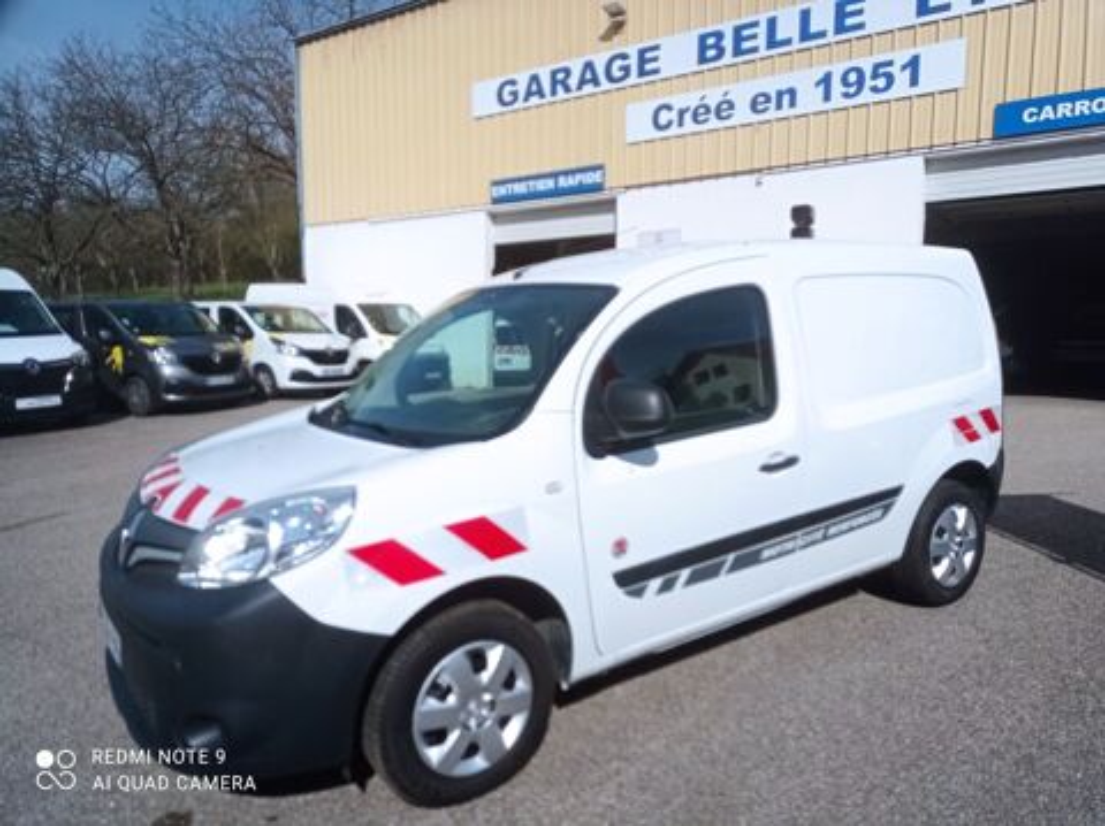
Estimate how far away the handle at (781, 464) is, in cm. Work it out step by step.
Edge pixels: (758, 469), (799, 455)
True span: about 16.5 cm
Apparent span = sqrt((799 - 758)^2 + (469 - 455)^2) = 43 px
Focal length: about 890 px
Distance from the camera = focal length * true span / apparent span = 890 * 16.5 / 43 = 341.5 cm
